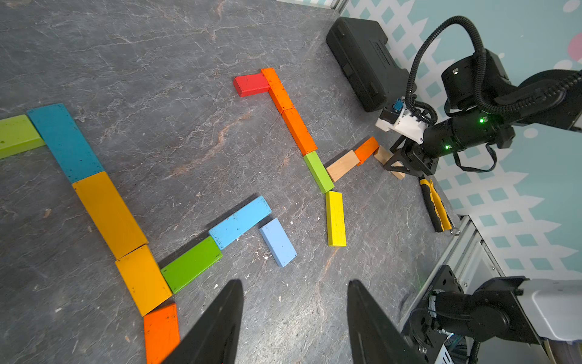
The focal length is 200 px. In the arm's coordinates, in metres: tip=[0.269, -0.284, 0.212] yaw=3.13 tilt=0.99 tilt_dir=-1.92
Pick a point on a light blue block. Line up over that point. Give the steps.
Light blue block: pixel (227, 231)
Where the gripper would land: (222, 283)
Error right in the image ≈ -0.005 m (as if seen from straight overhead; perspective puts the point's pixel right of the landing spot)
Error up in the image ≈ 0.057 m
Image right, in the arm's axes = (cos(yaw), sin(yaw)) = (cos(3.13), sin(3.13)) = (-1.000, 0.012)
Image up, in the arm's axes = (-sin(yaw), cos(yaw)) = (-0.012, -1.000)
Move = error right × image right + error up × image up = -0.005 × (-1.000, 0.012) + 0.057 × (-0.012, -1.000) = (0.004, -0.057) m
Goal = tip + move = (0.269, -0.284) + (0.004, -0.057) = (0.273, -0.341) m
Distance to move = √(0.004² + (-0.057)²) = 0.057 m
Lined up to begin with (within 0.02 m)? 0.057 ≥ 0.02, so no
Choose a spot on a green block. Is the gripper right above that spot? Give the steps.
Green block: pixel (180, 272)
Where the gripper would land: (222, 283)
Error right in the image ≈ -0.050 m
Error up in the image ≈ 0.011 m
Image right, in the arm's axes = (cos(yaw), sin(yaw)) = (cos(3.13), sin(3.13)) = (-1.000, 0.012)
Image up, in the arm's axes = (-sin(yaw), cos(yaw)) = (-0.012, -1.000)
Move = error right × image right + error up × image up = -0.050 × (-1.000, 0.012) + 0.011 × (-0.012, -1.000) = (0.050, -0.012) m
Goal = tip + move = (0.269, -0.284) + (0.050, -0.012) = (0.319, -0.296) m
Distance to move = √(0.050² + (-0.012)²) = 0.051 m
Lined up (within 0.02 m)? 0.051 ≥ 0.02, so no
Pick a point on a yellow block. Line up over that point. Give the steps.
Yellow block: pixel (114, 220)
Where the gripper would land: (222, 283)
Error right in the image ≈ -0.124 m
Error up in the image ≈ 0.059 m
Image right, in the arm's axes = (cos(yaw), sin(yaw)) = (cos(3.13), sin(3.13)) = (-1.000, 0.012)
Image up, in the arm's axes = (-sin(yaw), cos(yaw)) = (-0.012, -1.000)
Move = error right × image right + error up × image up = -0.124 × (-1.000, 0.012) + 0.059 × (-0.012, -1.000) = (0.123, -0.060) m
Goal = tip + move = (0.269, -0.284) + (0.123, -0.060) = (0.392, -0.344) m
Distance to move = √(0.123² + (-0.060)²) = 0.137 m
Lined up to begin with (within 0.02 m)? 0.137 ≥ 0.02, so no
